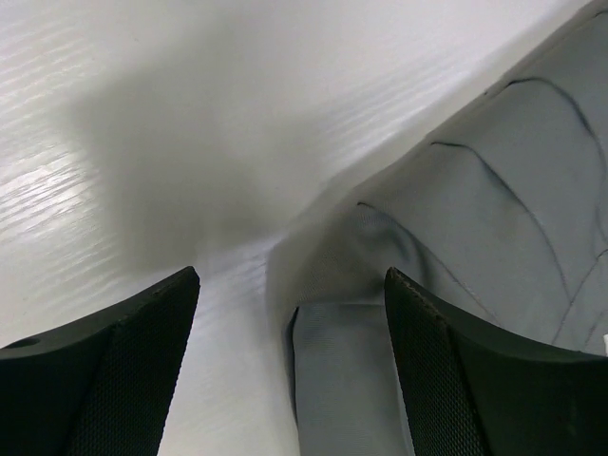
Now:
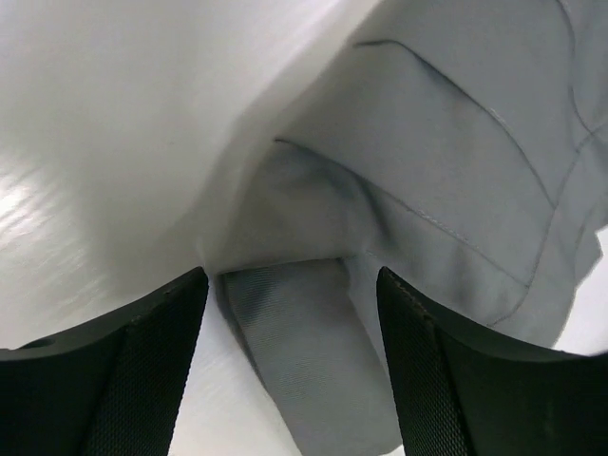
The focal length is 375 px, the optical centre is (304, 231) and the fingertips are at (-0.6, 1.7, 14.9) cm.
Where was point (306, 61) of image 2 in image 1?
[392, 147]
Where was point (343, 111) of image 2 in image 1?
[415, 191]
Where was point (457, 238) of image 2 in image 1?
[488, 312]
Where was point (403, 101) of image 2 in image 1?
[463, 192]
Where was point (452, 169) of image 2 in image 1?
[495, 254]
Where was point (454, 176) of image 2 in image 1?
[496, 260]
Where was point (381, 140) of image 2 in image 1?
[440, 219]
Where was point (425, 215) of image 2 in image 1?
[467, 287]
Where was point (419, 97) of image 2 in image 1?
[476, 191]
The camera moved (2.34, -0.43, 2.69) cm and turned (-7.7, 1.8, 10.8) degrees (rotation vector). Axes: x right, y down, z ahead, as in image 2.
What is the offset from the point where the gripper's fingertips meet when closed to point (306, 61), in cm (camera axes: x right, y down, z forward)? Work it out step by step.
Same point in image 1: (392, 147)
Lens distortion: small
With the camera's turn undone = (392, 147) rotated by (7.7, -1.8, -10.8) degrees = (360, 78)
Shift in x = 360 - 306 = 54 px
Pixels from centre = 360 - 304 = 56 px
Depth = (focal length * move right - pixels from centre * move ahead) / shift = (375 * 2.34 - 56 * 2.69) / 54 = (877.5 - 150.64) / 54 = 726.86 / 54 = 13.5 cm
Right of the camera = (x - centre x) * depth / focal length = (306 - 304) * 13.5 / 375 = 0.1 cm
Down from the camera = (y - centre y) * depth / focal length = (61 - 231) * 13.5 / 375 = -6.1 cm
Offset = (right, down, depth) - fingertips = (0.1, -6.1, 13.5) - (-0.6, 1.7, 14.9) = (0.7, -7.8, -1.4) cm
Between the fingers? no
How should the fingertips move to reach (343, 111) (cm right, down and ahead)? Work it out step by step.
Same point in image 1: (415, 191)
Lens distortion: small
With the camera's turn undone = (415, 191) rotated by (7.7, -1.8, -10.8) degrees = (391, 120)
Shift in x = 391 - 343 = 48 px
Pixels from centre = 391 - 304 = 87 px
Depth = (focal length * move right - pixels from centre * move ahead) / shift = (375 * 2.34 - 87 * 2.69) / 48 = (877.5 - 234.03) / 48 = 643.47 / 48 = 13.4 cm
Right of the camera = (x - centre x) * depth / focal length = (343 - 304) * 13.4 / 375 = 1.4 cm
Down from the camera = (y - centre y) * depth / focal length = (111 - 231) * 13.4 / 375 = -4.3 cm
Offset = (right, down, depth) - fingertips = (1.4, -4.3, 13.4) - (-0.6, 1.7, 14.9) = (2.0, -6.0, -1.5) cm
Between the fingers? no
